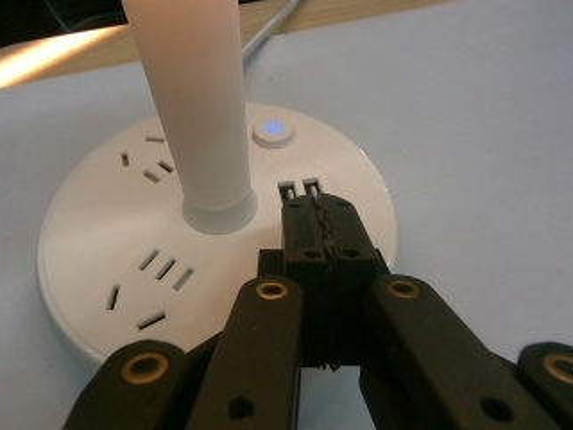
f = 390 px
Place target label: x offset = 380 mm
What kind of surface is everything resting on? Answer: A pale blue-grey tabletop
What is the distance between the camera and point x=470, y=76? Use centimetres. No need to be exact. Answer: 23 cm
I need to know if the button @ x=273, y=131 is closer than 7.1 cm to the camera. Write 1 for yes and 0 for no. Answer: 0
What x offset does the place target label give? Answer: The label gives an x offset of 380 mm.
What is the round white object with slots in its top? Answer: A power strip base
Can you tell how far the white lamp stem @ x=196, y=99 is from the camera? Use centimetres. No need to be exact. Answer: 8 cm
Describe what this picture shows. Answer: A black robot gripper reaches over a round white power socket base that has a white column rising from it and a button glowing blue.
